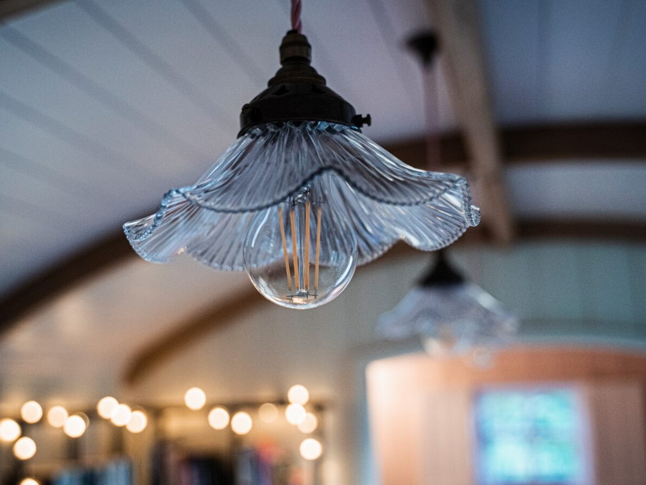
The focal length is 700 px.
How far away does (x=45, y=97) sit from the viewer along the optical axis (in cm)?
235

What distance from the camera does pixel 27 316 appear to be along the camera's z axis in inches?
149

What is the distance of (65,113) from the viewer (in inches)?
97.7

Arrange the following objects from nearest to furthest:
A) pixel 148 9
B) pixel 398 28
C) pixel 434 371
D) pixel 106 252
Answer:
pixel 148 9, pixel 398 28, pixel 106 252, pixel 434 371

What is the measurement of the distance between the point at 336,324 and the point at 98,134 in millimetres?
3346

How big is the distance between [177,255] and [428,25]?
1.67 m

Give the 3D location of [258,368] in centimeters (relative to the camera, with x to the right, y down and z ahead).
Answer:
(-54, 105, 580)

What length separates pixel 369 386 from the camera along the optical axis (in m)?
5.67

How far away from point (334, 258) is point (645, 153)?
2776 millimetres

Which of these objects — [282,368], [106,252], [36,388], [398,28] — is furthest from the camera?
[282,368]

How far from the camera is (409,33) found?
2.47 metres

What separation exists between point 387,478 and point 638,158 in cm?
557

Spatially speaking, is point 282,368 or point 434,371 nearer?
point 282,368

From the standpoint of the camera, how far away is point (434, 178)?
2.79ft

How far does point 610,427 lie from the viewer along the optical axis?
6.60 meters

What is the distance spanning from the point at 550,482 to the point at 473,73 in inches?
242

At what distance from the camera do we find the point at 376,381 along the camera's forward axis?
27.0 feet

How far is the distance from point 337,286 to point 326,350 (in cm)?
482

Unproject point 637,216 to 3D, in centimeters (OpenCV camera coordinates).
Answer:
(218, -18, 495)

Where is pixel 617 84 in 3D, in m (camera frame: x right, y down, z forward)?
(1.19, -0.64, 2.87)

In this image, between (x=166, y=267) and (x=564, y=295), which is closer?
(x=166, y=267)

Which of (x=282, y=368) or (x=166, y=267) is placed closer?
(x=166, y=267)

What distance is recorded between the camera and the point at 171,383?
5.97 meters
